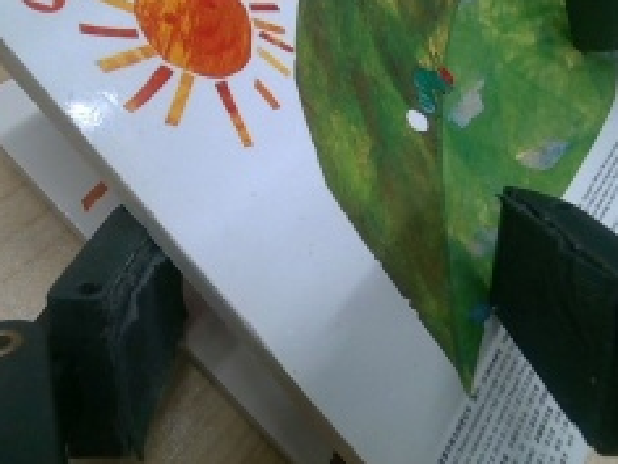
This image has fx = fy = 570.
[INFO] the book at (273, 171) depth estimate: 8.4 cm
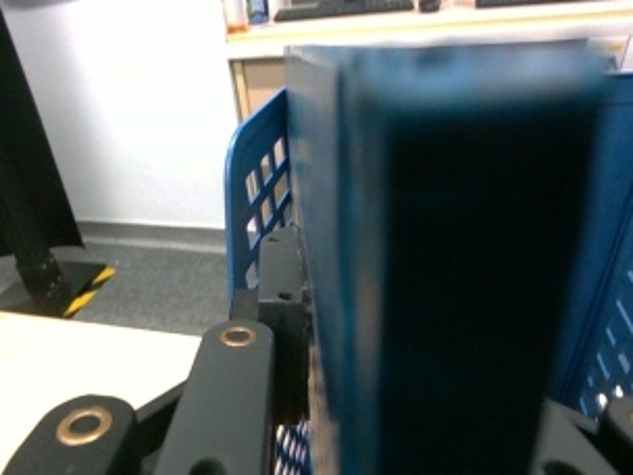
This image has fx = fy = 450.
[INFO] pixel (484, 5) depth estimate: 130.4 cm
